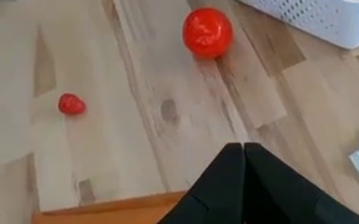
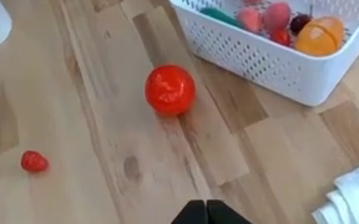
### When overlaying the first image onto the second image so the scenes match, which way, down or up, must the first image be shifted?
down

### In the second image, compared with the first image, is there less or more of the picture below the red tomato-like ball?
less

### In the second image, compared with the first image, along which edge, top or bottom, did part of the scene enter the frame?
top

